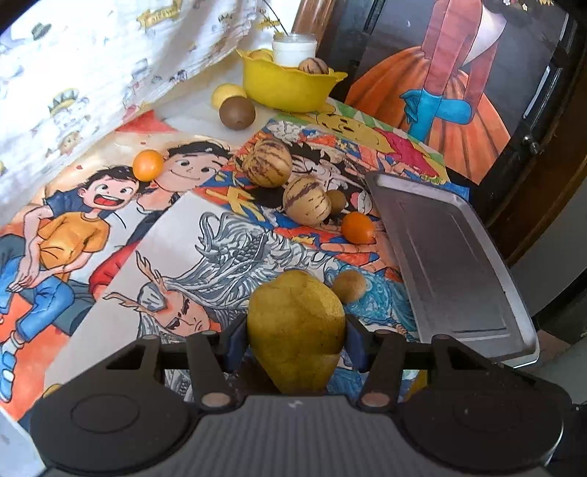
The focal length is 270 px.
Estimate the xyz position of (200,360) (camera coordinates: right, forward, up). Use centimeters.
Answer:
(-3.0, 7.7, -3.3)

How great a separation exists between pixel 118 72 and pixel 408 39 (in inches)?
31.77

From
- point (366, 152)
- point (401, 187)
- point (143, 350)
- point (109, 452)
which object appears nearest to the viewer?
point (109, 452)

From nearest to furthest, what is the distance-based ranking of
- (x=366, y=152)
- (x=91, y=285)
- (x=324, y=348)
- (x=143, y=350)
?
(x=143, y=350)
(x=324, y=348)
(x=91, y=285)
(x=366, y=152)

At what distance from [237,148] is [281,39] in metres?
0.252

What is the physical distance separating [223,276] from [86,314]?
0.354 ft

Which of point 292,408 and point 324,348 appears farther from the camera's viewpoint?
point 324,348

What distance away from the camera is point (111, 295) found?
15.7cm

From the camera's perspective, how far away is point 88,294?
15.3 centimetres

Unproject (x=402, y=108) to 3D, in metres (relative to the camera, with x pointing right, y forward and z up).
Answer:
(0.348, 0.749, 0.478)

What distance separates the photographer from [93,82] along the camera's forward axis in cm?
15.5

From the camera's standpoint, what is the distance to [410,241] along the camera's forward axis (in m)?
0.303

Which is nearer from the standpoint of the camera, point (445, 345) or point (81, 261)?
point (445, 345)

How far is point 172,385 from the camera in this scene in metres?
0.132

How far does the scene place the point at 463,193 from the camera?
40.8cm

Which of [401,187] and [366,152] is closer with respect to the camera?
[401,187]

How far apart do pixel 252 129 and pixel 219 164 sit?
4.91 inches

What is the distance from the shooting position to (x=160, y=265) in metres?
0.185

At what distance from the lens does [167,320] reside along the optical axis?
161 mm

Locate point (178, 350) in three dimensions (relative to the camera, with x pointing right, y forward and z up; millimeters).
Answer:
(-42, 87, -35)

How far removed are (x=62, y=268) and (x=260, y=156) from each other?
0.211 m

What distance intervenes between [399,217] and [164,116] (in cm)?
37.2

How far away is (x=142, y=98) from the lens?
25.1 cm
